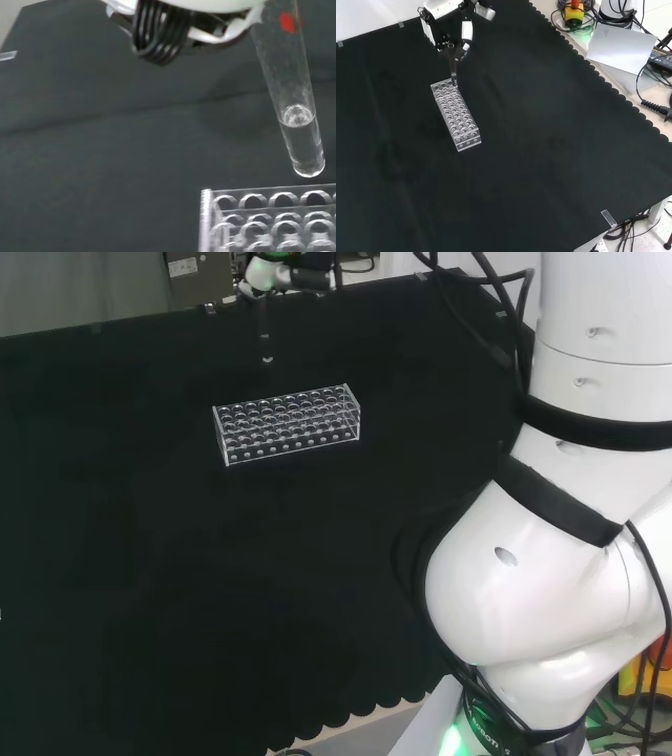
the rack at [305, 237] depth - 0.361 metres
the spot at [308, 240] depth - 0.360 metres
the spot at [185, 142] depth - 0.487 metres
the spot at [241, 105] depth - 0.494 metres
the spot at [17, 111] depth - 0.627 metres
